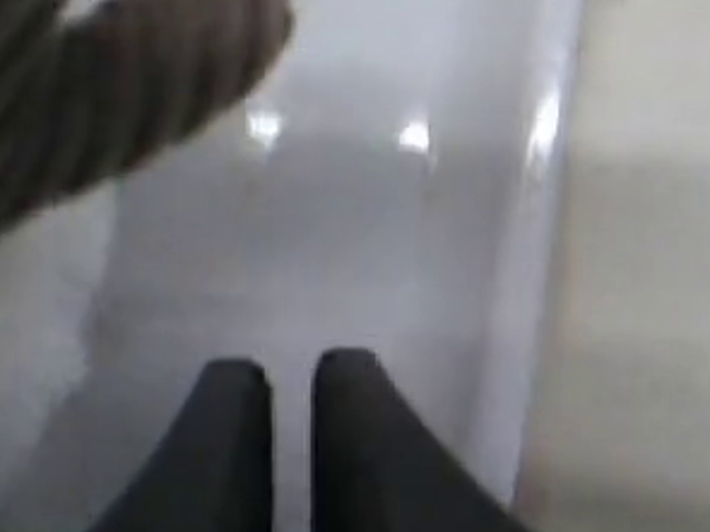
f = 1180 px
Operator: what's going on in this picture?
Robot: a blurry close-up of two dark gripper fingers over a shiny whitish tray-like surface, with a brown ridged object at the upper left and a beige surface on the right.
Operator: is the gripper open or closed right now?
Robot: open just slightly
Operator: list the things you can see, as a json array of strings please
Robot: ["dark gripper fingers", "shiny whitish tray", "brown ridged object", "beige surface"]
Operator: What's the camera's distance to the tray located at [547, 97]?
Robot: Maybe 184 mm.
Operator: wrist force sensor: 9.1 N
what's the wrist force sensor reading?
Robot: the wrist force sensor reads 9.1 N.
